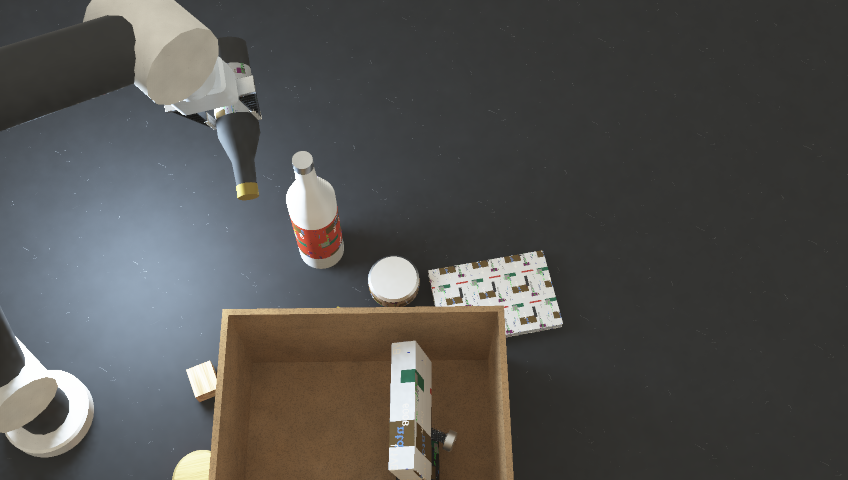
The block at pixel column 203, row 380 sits 1.48 m from the camera.
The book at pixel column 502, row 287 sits 1.56 m from the camera.
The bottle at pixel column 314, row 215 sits 1.42 m from the camera.
